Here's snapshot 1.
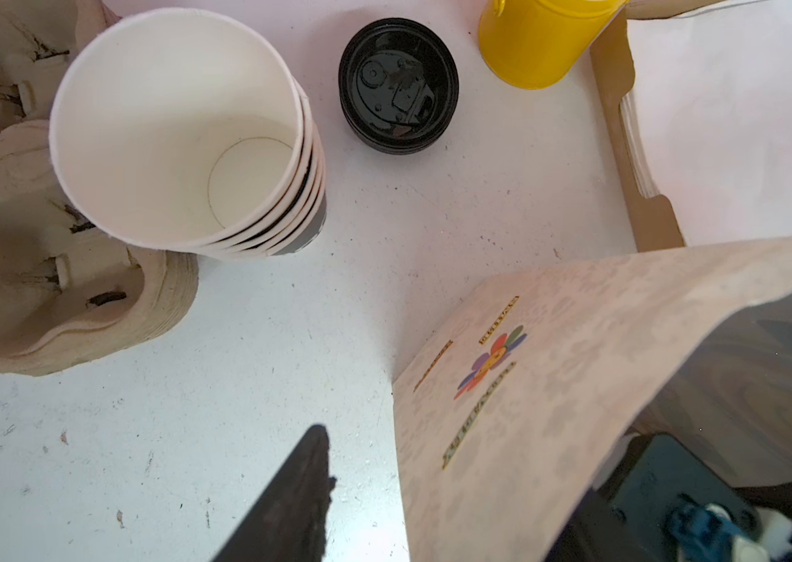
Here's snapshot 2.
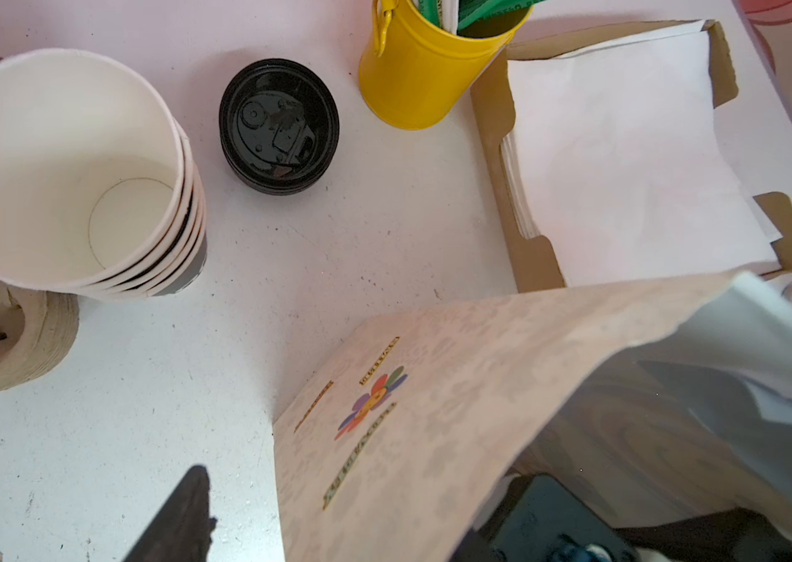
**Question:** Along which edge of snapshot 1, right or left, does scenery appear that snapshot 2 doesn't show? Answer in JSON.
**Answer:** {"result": "left"}

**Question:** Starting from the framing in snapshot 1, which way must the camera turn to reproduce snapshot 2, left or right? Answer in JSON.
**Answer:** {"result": "right"}

